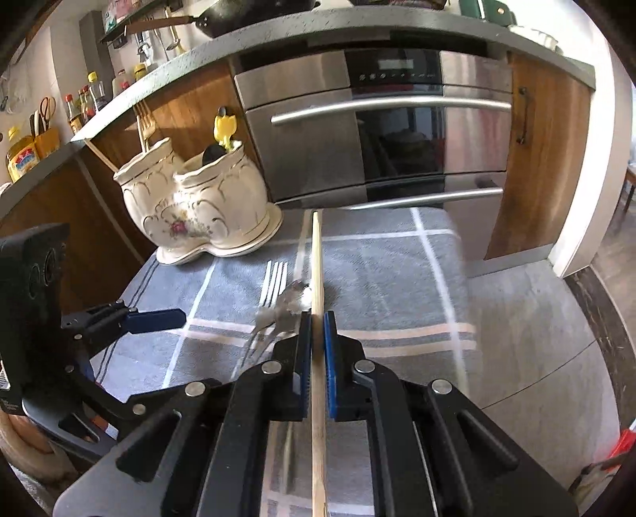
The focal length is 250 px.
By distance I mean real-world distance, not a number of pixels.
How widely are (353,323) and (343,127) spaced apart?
1.255ft

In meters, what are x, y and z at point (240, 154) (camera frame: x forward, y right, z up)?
(0.221, -0.074, 0.106)

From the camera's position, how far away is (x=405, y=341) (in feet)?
0.551

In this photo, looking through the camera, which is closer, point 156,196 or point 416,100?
point 156,196

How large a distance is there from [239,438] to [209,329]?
18.7cm

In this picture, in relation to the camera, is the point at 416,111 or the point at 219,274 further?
the point at 416,111

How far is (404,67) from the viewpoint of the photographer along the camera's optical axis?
0.327 m

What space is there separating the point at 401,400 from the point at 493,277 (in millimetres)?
935

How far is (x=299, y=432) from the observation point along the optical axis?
0.136 m

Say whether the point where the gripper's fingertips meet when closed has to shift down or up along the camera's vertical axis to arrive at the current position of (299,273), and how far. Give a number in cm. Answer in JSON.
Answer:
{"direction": "up", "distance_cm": 2.4}

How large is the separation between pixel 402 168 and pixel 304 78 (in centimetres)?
27.7

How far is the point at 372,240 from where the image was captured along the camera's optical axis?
0.254 metres

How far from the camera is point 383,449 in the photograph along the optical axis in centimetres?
4.5

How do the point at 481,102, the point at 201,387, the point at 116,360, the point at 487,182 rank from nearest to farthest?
the point at 201,387 → the point at 116,360 → the point at 481,102 → the point at 487,182

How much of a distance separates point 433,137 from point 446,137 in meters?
0.033

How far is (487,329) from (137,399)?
0.845m

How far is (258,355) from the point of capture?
18.6 centimetres

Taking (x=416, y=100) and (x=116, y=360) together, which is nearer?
(x=116, y=360)

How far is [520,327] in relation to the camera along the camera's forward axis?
1.886 feet

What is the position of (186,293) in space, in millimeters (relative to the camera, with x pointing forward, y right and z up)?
(259, -152, -38)

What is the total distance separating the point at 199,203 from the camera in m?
0.212

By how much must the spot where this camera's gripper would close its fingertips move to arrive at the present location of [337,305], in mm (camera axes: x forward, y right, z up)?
(78, 18, -1)

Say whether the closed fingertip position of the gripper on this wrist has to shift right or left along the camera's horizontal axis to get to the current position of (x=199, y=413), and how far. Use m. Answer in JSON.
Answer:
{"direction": "left", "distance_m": 0.035}

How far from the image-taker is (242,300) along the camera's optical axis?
0.234 m

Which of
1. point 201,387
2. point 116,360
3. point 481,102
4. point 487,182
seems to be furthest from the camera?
point 487,182

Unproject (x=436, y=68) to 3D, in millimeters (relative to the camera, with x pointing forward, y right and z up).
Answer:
(319, 236, 372)

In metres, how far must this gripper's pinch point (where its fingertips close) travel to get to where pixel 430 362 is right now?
0.092
